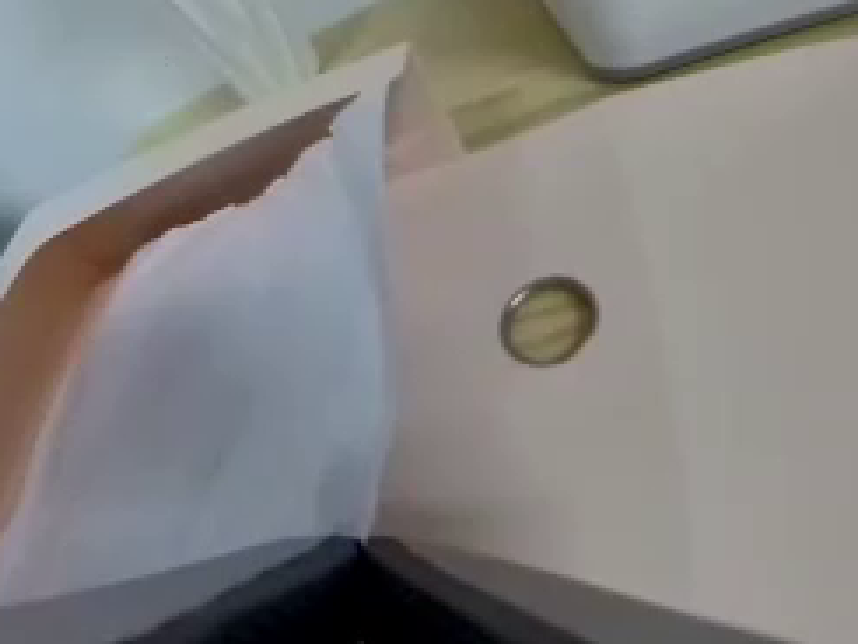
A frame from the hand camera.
Query: How wide do my fingers need to spread to hold the object near (551, 320)? Measure in centimetres.
Result: Approximately 2.9 cm.
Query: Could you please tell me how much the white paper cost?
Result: Sorry, the photo can't show its price.
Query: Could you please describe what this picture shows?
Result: A close view from above shows an open pale box lined with white paper beside a flat pale panel that has a metal-rimmed round hole, on a yellowish wood-like surface, with dark gripper parts at the bottom edge.
